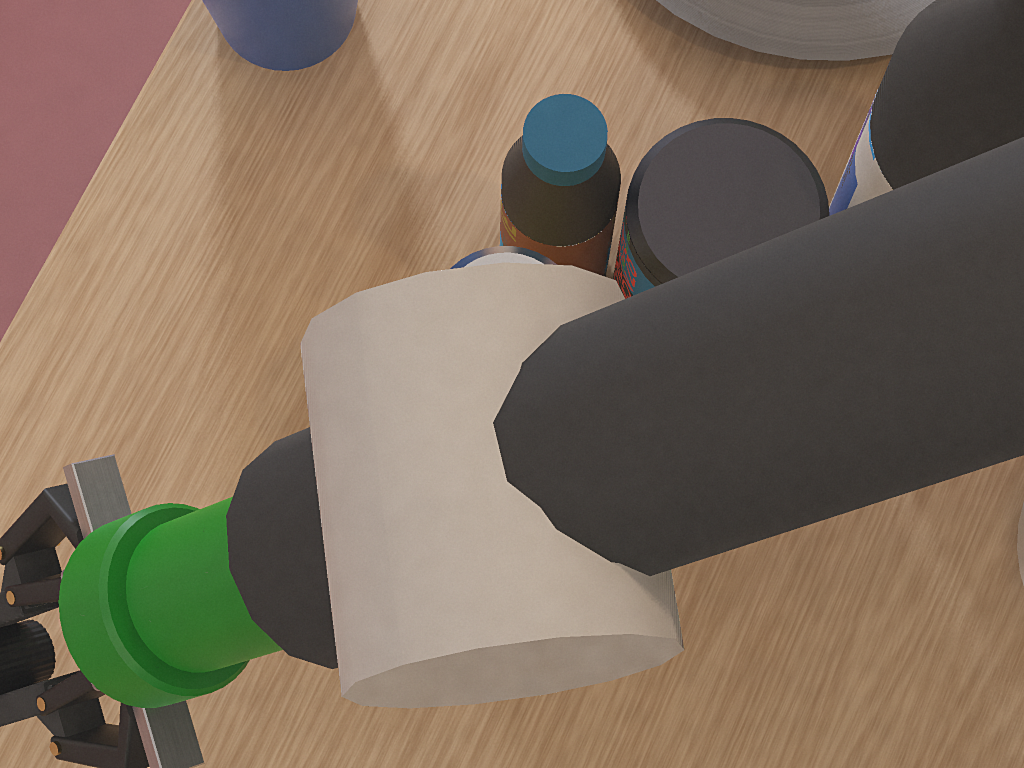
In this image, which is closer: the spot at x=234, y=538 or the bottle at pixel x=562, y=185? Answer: The spot at x=234, y=538.
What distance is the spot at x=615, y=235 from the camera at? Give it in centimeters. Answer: 88.9 centimetres.
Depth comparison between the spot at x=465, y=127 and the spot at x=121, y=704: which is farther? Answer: The spot at x=465, y=127.
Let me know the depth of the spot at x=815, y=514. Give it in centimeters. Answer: 49.9 centimetres.
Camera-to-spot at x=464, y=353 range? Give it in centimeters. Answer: 52.4 centimetres.
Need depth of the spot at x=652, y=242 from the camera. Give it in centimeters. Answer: 77.1 centimetres.
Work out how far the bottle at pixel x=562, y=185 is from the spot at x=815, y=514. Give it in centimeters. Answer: 28.9 centimetres.
